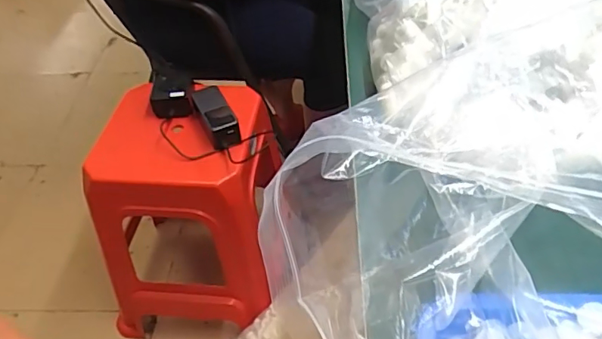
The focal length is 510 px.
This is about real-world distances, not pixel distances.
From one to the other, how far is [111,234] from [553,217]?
2.730ft

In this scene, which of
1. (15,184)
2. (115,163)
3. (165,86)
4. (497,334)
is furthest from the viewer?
(15,184)

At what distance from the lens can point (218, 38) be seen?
116.5 cm

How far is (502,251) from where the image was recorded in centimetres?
34.8

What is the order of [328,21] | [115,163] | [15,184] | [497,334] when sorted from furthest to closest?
[15,184], [328,21], [115,163], [497,334]

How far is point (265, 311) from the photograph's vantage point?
1026 mm

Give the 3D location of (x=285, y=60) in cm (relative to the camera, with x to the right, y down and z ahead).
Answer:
(-3.8, -26.6, 124.3)

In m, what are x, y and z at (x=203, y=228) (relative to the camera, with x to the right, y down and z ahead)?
(-0.277, 0.168, 1.444)

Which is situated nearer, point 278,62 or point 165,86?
point 165,86

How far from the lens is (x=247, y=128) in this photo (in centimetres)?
111.2

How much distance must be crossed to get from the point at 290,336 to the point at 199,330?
1.030 feet

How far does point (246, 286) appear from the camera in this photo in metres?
1.048

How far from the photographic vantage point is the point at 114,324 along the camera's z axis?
1202mm

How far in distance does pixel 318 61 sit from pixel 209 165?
0.499m

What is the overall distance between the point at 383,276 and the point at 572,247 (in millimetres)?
148

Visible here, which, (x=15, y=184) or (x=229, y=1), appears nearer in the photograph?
(x=229, y=1)

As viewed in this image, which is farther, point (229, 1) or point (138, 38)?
point (138, 38)

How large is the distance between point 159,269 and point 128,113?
1.975ft

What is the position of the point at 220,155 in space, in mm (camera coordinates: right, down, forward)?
(-146, -25, 925)

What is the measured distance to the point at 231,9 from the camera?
1098mm

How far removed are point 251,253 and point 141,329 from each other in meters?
0.391

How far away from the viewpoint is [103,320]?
1210 millimetres

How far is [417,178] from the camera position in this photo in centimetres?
34.4
